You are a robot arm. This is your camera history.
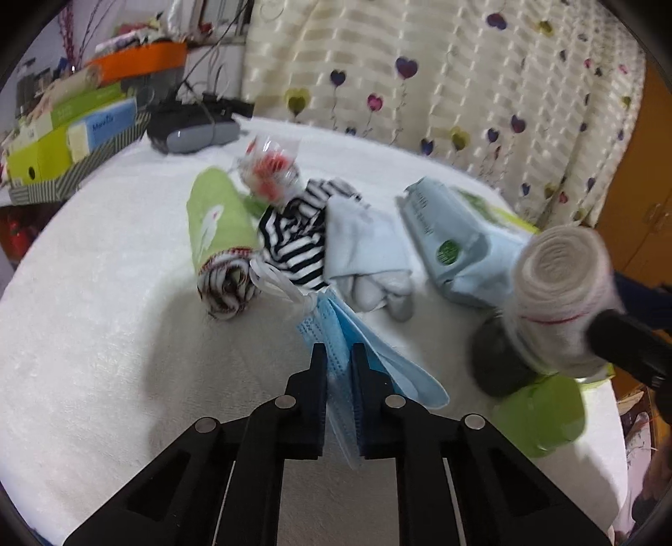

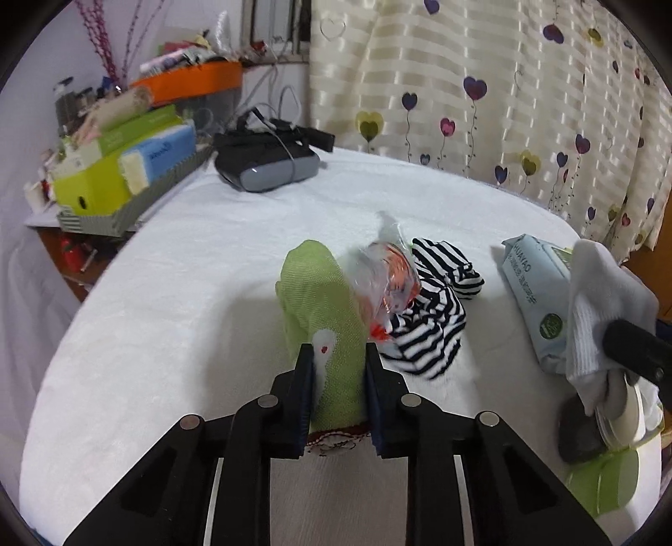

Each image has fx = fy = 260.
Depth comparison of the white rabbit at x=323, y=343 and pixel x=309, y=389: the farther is the white rabbit at x=323, y=343.
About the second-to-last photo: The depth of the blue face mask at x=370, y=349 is 113 mm.
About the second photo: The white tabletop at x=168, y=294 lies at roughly 190 mm from the camera.
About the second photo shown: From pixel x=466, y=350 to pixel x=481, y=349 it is 16 mm.
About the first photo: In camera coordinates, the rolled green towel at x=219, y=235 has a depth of 125 mm.
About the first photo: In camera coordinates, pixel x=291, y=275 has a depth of 181 mm.
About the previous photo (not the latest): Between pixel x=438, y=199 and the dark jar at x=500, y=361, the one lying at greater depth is pixel x=438, y=199.
